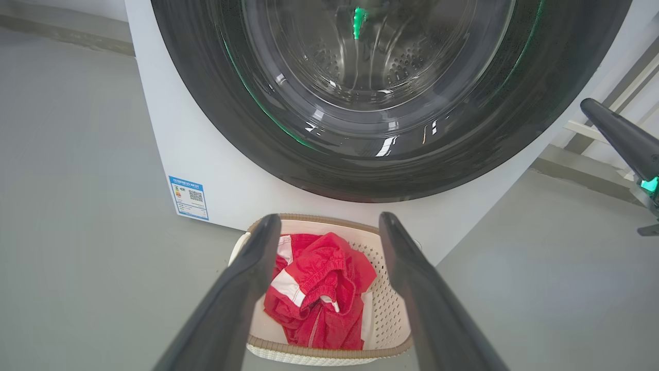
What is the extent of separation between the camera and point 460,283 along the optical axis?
0.683 metres

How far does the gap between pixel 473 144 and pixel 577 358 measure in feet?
2.345

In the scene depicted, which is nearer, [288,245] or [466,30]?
[466,30]

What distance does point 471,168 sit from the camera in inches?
14.20

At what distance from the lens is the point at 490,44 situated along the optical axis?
29.0 centimetres

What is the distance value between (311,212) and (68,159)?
2.215 feet

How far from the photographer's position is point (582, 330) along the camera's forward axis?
2.206ft

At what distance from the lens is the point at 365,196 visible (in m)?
0.427

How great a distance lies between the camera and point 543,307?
2.284 feet

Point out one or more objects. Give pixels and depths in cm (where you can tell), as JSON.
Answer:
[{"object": "blue label", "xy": [189, 197]}, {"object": "clothes", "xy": [319, 288], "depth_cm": 40.7}]

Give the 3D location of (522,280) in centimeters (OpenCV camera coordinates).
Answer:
(58.9, 25.7, 74.9)

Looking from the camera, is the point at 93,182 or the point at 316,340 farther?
the point at 93,182

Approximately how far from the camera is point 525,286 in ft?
2.415

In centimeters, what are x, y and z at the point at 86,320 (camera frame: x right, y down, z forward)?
(-43.1, 21.7, 41.4)

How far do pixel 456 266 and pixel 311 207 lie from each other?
0.489 metres

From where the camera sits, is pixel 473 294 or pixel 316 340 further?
pixel 473 294

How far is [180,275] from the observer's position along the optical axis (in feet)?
1.668

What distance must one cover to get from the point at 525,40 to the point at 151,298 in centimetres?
70.2
